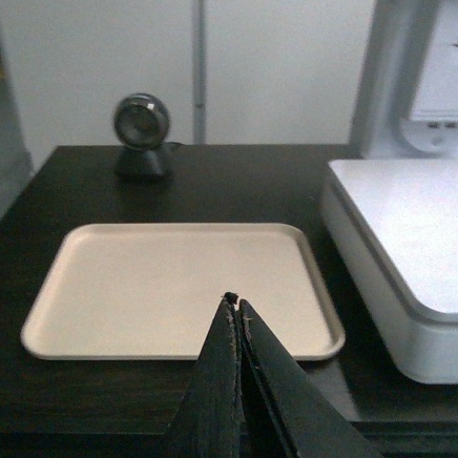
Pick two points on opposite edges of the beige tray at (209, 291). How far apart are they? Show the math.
Actual size ≈ 30.3 cm
Endpoints: (40, 290), (327, 292)
Size in the image = sqrt((327 - 40)^2 + (292 - 290)^2) = 287 px
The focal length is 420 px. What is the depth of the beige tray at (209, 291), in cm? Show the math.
Depth = focal length * actual size / size in the image = 420 * 30.3 / 287 = 44.3 cm
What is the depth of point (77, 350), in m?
0.392
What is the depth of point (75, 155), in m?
0.787
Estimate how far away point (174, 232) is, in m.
0.564
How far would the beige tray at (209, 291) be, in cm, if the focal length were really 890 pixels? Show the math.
Depth = focal length * actual size / size in the image = 890 * 30.3 / 287 = 94.0 cm
